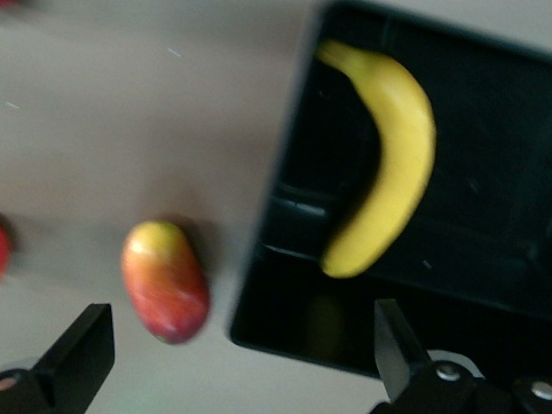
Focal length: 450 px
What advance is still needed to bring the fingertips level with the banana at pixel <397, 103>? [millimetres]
139 millimetres
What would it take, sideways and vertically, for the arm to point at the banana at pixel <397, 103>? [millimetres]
right 92 millimetres, up 77 millimetres
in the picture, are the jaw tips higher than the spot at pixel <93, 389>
yes
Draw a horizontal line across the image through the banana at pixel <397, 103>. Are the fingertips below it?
yes
